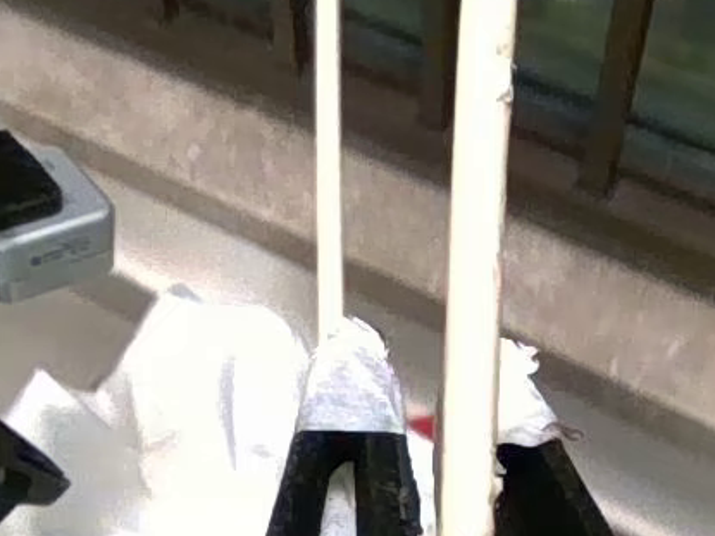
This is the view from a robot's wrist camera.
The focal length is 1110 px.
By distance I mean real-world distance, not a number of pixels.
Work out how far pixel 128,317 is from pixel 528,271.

48.4 cm

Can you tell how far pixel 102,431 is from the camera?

55.2 cm

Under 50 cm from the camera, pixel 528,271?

no

